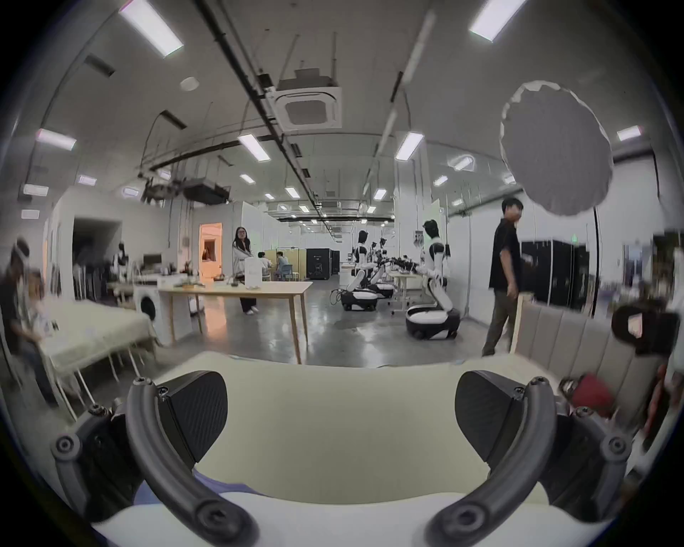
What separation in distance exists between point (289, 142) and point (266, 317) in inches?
229.86

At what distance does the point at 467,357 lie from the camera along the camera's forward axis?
5.821 ft

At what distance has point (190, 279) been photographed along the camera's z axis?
2224 mm

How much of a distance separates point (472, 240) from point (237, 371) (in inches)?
140.31

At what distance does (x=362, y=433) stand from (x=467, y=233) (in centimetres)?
347.4

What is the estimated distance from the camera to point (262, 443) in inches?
18.72

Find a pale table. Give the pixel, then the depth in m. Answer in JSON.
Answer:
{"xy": [333, 426], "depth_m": 0.585}

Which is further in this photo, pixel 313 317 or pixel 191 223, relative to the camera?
pixel 191 223

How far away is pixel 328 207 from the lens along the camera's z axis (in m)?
8.479

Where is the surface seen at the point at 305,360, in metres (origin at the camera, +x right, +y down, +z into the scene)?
(-0.394, 0.925, 2.021)

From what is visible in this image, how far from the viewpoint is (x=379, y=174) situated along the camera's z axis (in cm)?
699.3

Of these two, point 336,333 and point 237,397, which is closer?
point 237,397

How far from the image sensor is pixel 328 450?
468 mm

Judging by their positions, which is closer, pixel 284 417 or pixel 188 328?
pixel 284 417

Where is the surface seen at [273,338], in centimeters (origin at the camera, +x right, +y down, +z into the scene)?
(-95.8, 89.4, 260.7)

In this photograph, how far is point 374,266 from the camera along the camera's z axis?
12.039 feet

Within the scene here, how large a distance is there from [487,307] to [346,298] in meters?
2.469

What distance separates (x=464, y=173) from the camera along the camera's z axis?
6.456 meters
